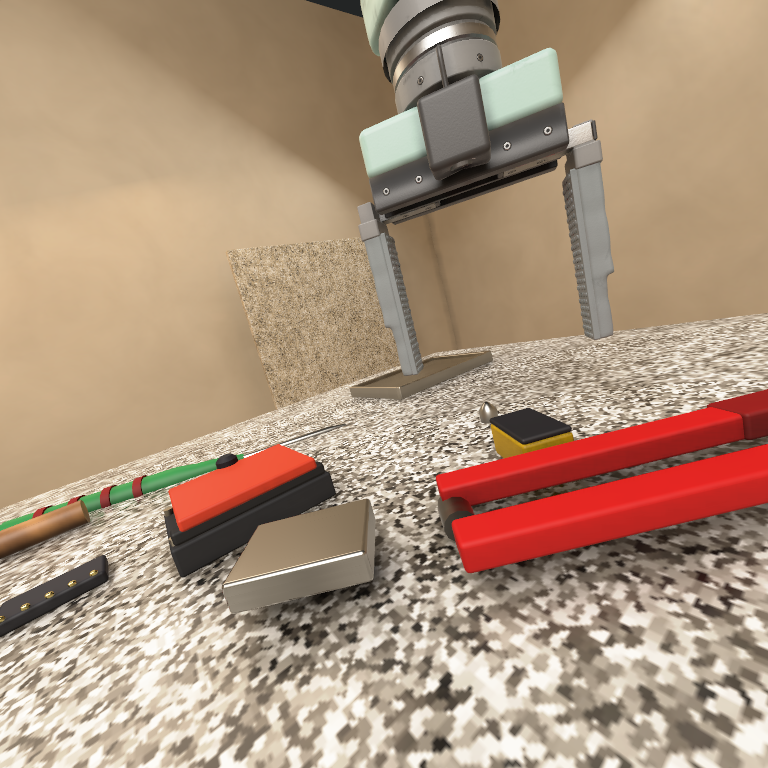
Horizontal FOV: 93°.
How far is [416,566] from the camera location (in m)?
0.16

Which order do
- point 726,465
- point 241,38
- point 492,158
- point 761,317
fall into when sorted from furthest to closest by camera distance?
point 241,38 > point 761,317 > point 492,158 > point 726,465

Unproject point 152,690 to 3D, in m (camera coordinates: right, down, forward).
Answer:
(-0.085, 0.112, 0.131)

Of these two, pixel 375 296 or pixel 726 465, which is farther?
pixel 375 296

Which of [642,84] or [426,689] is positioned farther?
[642,84]

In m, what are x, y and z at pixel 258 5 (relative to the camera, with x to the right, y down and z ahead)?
(-0.631, -1.903, 1.805)

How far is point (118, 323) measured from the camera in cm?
147.5

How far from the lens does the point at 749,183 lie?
4.082 feet

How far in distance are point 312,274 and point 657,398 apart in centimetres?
170.3

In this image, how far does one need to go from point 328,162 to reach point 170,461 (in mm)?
2037

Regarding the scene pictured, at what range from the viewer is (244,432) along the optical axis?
55.2 centimetres

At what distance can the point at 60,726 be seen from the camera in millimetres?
126

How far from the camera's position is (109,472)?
0.52 meters

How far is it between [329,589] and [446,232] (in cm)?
247.9

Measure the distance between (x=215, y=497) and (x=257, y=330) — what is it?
4.988 ft

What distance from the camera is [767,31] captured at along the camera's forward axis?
1.12 metres

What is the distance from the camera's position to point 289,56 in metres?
1.89

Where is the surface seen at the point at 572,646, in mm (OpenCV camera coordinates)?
(56, 78, 107)

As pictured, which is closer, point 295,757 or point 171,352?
point 295,757

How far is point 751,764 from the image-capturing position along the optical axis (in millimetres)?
74

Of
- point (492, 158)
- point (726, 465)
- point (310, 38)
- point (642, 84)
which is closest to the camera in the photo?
point (726, 465)

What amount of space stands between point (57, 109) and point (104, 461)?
1.37 metres

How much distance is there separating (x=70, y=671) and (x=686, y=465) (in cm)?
26.6
